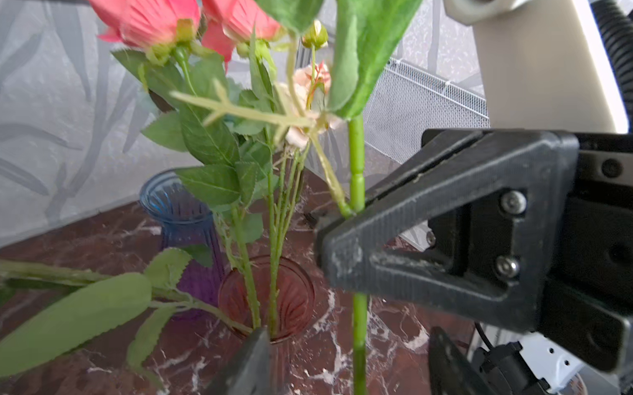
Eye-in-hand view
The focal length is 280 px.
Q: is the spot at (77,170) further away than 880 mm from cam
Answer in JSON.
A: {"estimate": false}
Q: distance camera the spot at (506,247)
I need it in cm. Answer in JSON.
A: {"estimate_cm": 9.0}
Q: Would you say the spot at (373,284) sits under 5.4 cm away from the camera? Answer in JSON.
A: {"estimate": false}
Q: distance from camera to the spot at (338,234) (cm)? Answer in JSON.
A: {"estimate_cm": 8.5}
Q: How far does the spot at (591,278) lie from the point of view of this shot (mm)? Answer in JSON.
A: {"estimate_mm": 84}
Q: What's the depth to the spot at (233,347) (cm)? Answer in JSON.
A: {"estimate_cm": 47.7}
